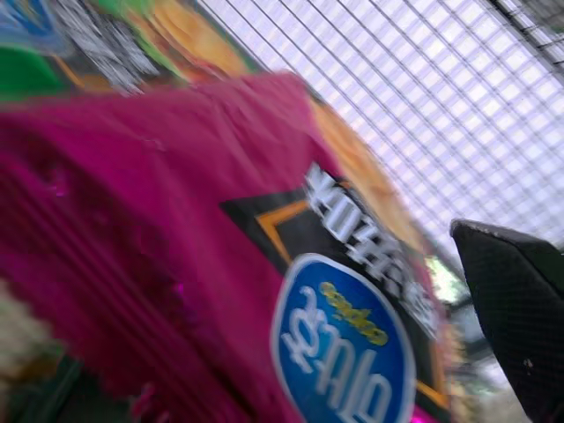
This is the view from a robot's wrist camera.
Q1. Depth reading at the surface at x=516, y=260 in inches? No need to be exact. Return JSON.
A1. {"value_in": 3}

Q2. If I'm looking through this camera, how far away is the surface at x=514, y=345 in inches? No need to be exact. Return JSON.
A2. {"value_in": 3}

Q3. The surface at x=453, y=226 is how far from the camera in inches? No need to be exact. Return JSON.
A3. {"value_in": 4}

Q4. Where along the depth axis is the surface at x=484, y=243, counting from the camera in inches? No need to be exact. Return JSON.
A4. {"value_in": 3}

